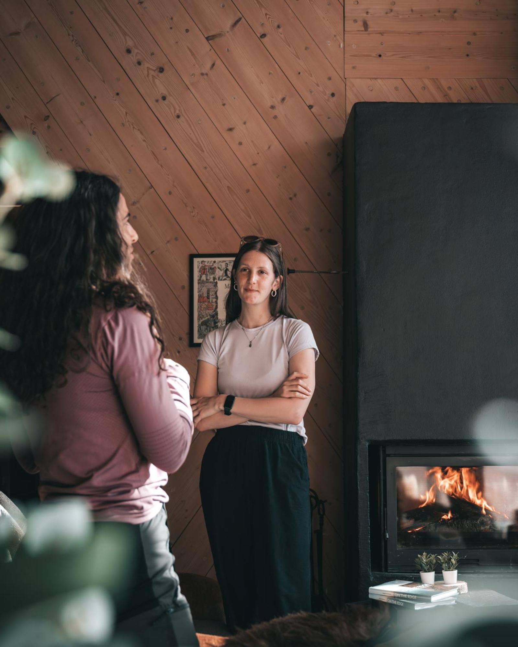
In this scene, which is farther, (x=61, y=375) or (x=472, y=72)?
(x=472, y=72)

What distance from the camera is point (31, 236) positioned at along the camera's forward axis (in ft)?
3.42

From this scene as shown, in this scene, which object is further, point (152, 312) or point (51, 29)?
point (51, 29)

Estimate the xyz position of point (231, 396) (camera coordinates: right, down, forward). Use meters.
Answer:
(-0.10, 0.27, 2.23)

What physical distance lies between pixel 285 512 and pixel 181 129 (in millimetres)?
2178

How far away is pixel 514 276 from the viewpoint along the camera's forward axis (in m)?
2.82

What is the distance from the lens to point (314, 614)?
1397 mm

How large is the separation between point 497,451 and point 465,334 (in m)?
0.55

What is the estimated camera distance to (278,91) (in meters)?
3.34

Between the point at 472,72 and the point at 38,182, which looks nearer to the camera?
the point at 38,182

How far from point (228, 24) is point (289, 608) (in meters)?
2.99

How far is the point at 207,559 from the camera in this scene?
311 centimetres

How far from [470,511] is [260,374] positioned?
1.29 meters

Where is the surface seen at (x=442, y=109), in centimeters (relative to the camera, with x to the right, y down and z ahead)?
(89, -104, 290)

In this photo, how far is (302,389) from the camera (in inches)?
86.8

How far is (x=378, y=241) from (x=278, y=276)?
2.13 feet

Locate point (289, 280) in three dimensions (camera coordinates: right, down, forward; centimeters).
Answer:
(17, -23, 323)

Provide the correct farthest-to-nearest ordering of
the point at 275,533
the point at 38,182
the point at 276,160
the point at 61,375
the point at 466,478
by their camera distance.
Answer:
the point at 276,160, the point at 466,478, the point at 275,533, the point at 61,375, the point at 38,182

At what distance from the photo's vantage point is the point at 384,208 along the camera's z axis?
2867mm

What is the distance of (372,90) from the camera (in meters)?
3.36

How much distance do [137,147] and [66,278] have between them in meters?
2.47

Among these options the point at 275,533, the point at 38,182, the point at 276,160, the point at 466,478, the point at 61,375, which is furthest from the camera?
the point at 276,160

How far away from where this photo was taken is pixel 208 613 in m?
2.58
